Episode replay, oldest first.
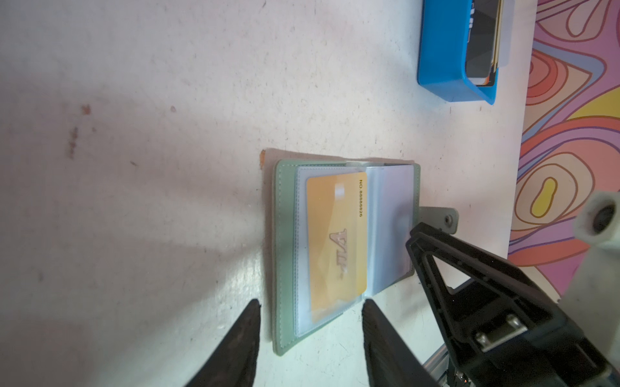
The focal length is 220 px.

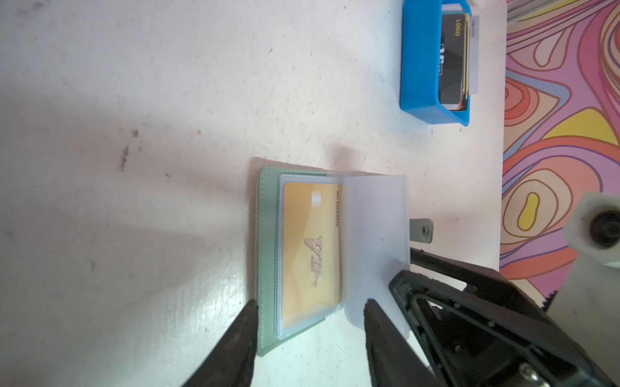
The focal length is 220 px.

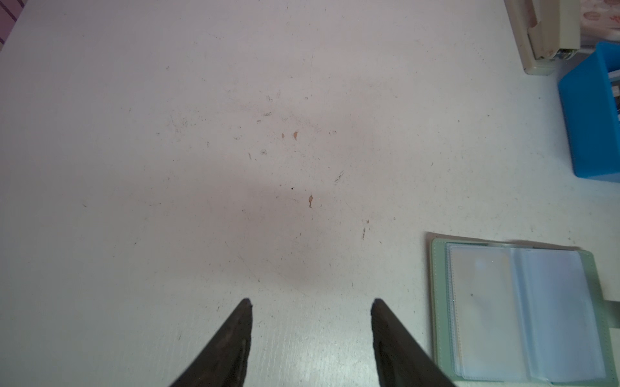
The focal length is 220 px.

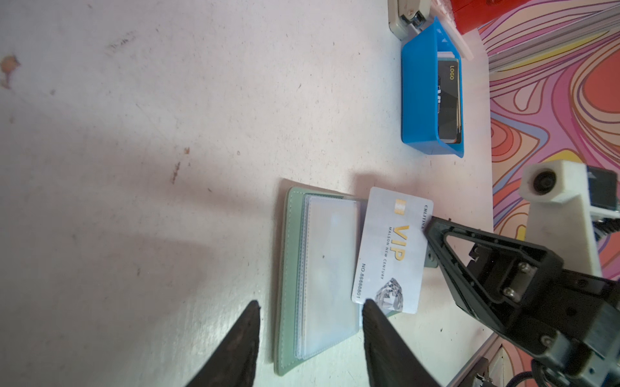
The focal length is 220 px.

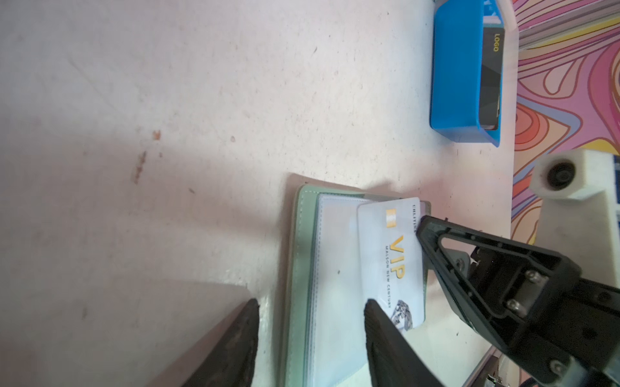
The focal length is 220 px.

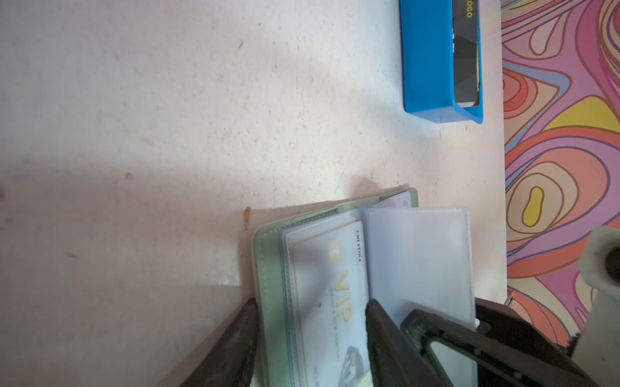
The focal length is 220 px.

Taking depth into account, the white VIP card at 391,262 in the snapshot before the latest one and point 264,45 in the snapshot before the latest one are 0.14 m apart.
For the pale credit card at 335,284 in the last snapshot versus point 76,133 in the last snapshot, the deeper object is the pale credit card at 335,284 in the last snapshot.
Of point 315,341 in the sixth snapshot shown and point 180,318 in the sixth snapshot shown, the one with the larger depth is point 315,341 in the sixth snapshot shown.
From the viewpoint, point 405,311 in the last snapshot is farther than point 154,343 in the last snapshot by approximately 0.05 m.
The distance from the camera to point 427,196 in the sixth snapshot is 0.22 m.
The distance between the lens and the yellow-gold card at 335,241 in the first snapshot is 0.14 m.
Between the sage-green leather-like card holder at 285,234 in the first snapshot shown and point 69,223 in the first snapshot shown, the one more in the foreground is point 69,223 in the first snapshot shown.
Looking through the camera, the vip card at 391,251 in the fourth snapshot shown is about 0.17 m away.
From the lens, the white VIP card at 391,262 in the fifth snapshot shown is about 0.14 m away.
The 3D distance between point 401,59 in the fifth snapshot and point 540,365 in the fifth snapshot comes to 0.20 m.
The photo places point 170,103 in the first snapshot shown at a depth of 0.09 m.
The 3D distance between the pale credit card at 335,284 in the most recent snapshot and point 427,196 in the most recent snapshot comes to 0.15 m.
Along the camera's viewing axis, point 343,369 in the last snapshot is 0.12 m out.
